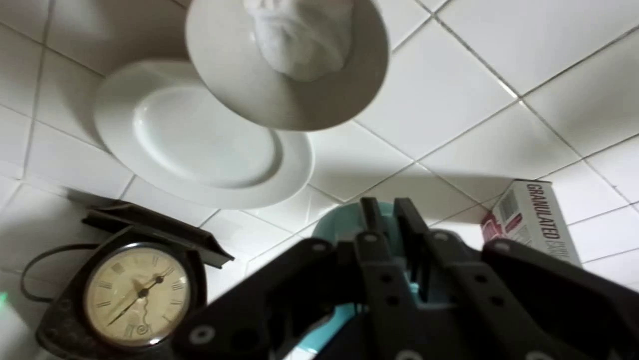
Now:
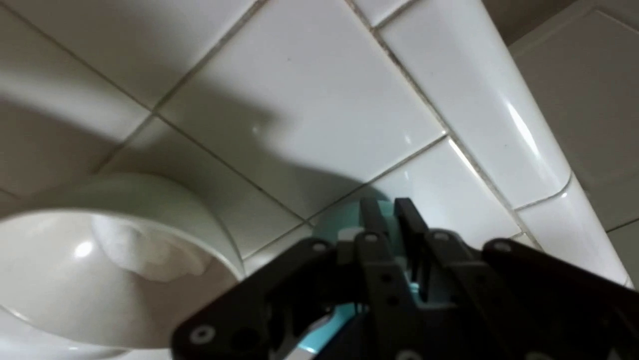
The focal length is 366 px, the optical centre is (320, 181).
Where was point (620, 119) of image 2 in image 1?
out of view
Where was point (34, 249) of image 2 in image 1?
[223, 40]
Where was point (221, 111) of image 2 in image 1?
out of view
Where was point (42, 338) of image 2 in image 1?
[213, 167]
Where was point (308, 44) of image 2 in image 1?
out of view
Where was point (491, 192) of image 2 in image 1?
out of view
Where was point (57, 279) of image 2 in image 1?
[238, 71]
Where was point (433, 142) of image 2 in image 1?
out of view
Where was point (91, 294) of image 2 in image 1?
[261, 89]
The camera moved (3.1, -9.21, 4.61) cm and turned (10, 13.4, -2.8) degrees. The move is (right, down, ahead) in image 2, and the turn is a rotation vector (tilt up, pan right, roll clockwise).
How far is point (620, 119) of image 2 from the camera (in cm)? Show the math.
Same point in image 1: out of view, so can't triangulate
Depth ≈ 105.0 cm
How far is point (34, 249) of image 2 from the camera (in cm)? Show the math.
Same point in image 1: (223, 40)
Lens distortion: small
Without the rotation = (223, 40) rotated by (-10, -13.4, 2.8) degrees = (138, 94)
Disparity in y = 94 - 249 = -155 px
Pixels from centre = 94 - 181 = -87 px
Depth = (focal length * move down - pixels from centre * move ahead) / disparity = (366 * (-9.21) - (-87) * 4.61) / (-155) = (-3370.86 - (-401.07)) / (-155) = -2969.79 / (-155) = 19.2 cm
